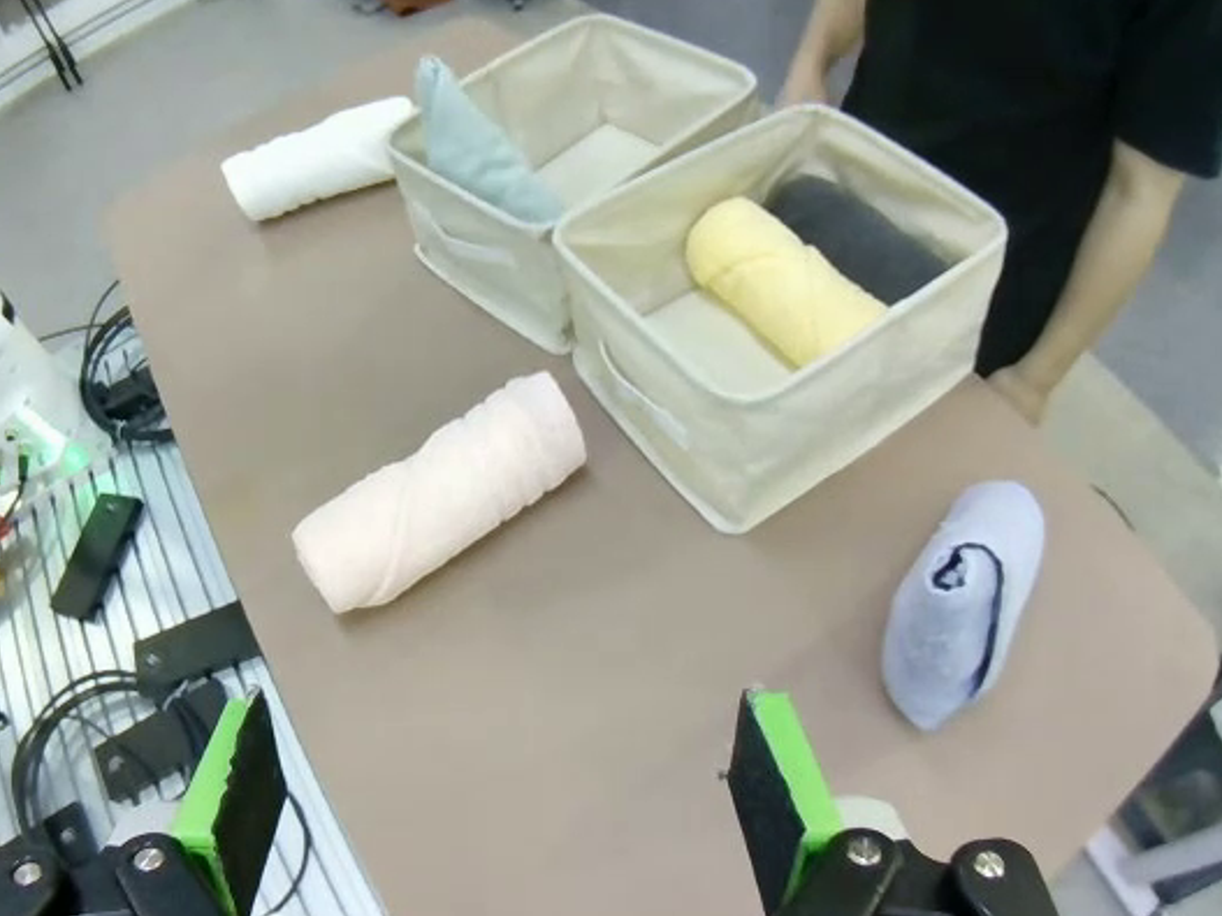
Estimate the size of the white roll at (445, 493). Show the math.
True size: about 21.3 cm
Edges: (314, 581), (571, 410)
Size in pixels = sqrt((571 - 314)^2 + (581 - 410)^2) = 309 px
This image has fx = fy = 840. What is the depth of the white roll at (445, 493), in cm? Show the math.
Distance = focal length * true size / size in pixels = 840 * 21.3 / 309 = 57.9 cm
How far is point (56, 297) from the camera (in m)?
2.421
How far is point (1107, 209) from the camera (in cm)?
58.6
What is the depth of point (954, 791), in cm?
45.6
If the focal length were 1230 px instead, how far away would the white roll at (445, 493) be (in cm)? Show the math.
Distance = focal length * true size / size in pixels = 1230 * 21.3 / 309 = 84.8 cm
